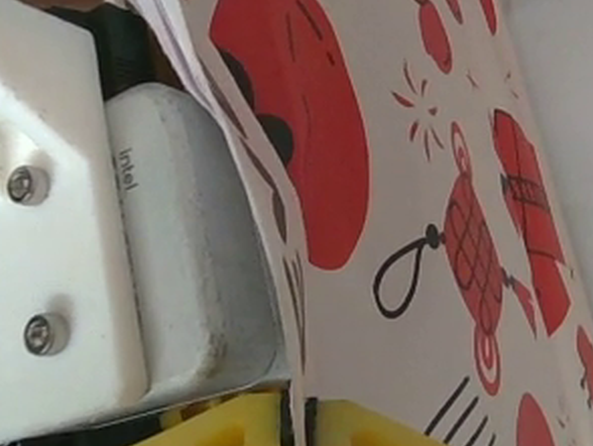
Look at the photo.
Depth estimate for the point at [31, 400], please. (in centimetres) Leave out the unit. 10.7
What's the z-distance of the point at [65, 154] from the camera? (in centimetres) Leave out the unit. 10.2
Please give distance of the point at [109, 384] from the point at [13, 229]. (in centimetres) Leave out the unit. 2.5
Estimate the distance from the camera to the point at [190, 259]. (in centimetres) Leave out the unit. 10.0
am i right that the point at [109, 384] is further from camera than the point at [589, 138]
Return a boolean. false
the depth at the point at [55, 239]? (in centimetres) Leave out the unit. 10.4
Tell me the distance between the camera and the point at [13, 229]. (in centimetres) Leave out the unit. 10.7
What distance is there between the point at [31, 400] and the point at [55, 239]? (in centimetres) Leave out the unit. 2.2
